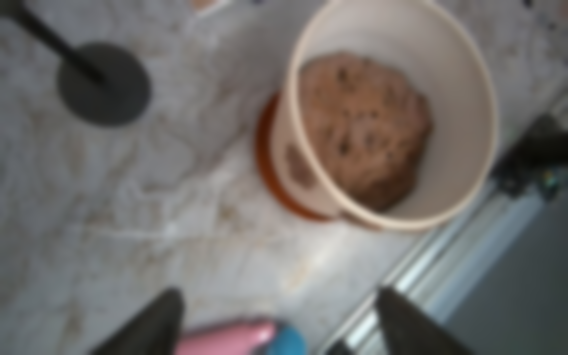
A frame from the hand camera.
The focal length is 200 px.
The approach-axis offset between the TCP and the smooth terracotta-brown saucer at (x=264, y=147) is 9.2 in.
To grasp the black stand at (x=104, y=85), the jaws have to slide left.
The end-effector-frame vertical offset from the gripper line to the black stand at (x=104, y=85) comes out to 3.1 in up.
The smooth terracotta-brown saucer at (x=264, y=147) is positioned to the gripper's left.
